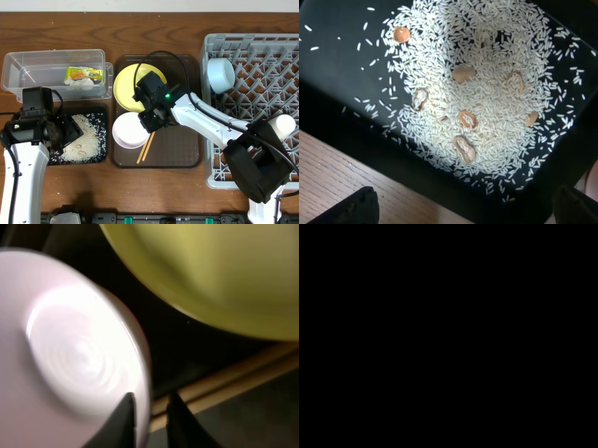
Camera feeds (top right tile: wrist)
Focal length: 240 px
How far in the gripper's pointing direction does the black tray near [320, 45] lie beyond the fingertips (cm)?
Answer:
about 12.9cm
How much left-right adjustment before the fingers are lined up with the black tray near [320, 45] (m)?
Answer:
left by 0.116m
